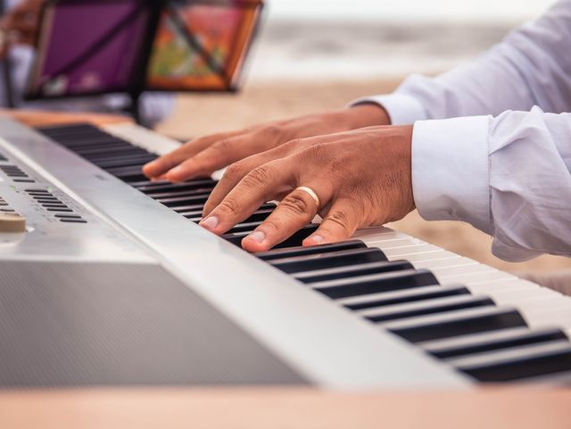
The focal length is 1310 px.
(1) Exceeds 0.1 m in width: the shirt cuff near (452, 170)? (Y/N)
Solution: N
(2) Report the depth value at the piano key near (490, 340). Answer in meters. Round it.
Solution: 0.74
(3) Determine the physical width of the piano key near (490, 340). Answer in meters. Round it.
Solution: 0.01
